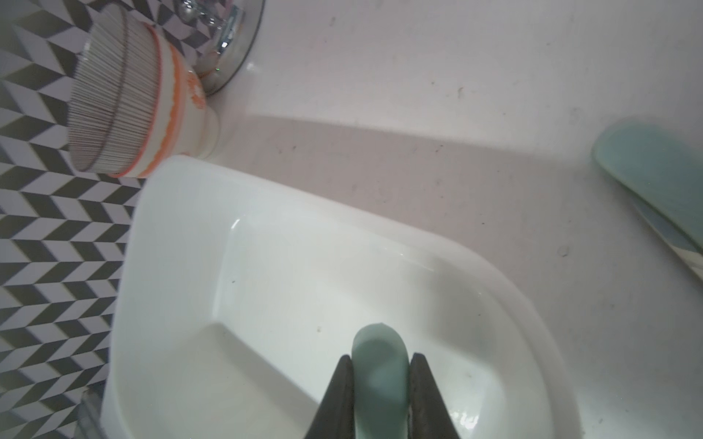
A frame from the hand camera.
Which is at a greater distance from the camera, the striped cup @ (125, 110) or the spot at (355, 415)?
The striped cup @ (125, 110) is further.
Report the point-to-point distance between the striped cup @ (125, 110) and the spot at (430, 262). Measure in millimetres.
Roughly 235 millimeters.
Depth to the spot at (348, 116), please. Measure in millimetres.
Estimated at 167 millimeters.
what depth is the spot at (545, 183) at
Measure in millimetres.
Approximately 115 millimeters.
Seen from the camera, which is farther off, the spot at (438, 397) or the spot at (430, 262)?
The spot at (430, 262) is the farther one.
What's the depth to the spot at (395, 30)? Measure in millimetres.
That's 156 millimeters.
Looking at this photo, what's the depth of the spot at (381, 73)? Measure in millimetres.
Maybe 159 millimeters.
